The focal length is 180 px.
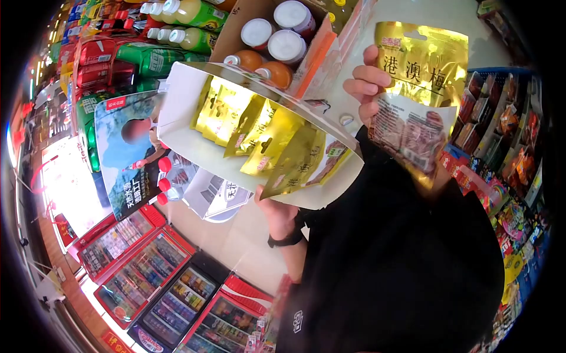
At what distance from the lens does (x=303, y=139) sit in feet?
0.601

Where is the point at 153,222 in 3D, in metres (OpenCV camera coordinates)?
(-2.270, 0.881, 2.549)

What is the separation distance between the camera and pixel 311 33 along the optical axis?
345 millimetres

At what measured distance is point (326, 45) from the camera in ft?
1.516

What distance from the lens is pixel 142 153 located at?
0.295 meters

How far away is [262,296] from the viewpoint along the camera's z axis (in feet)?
7.854

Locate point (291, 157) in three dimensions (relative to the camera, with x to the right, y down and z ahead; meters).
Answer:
(0.012, -0.016, 0.196)

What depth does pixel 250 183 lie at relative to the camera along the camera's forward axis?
0.250 m

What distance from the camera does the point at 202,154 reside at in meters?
0.239

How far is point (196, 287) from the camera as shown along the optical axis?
2208mm

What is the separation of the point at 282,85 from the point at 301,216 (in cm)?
28.8

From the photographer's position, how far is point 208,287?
2.243m

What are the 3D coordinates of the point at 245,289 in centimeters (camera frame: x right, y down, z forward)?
(-57.1, 187.2, 240.6)
